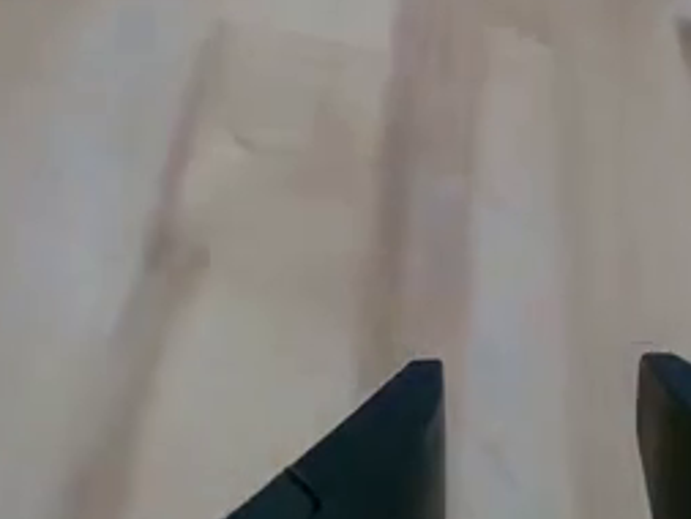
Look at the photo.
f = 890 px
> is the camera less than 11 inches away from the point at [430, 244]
yes
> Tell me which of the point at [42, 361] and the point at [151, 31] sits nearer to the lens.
the point at [42, 361]
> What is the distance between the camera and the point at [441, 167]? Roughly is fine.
roughly 9 inches
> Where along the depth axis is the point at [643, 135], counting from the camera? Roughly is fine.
roughly 9 inches
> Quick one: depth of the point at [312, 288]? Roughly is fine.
roughly 8 inches
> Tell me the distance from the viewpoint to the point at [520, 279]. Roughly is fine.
roughly 8 inches
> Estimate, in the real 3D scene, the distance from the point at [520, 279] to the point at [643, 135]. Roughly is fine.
roughly 3 inches
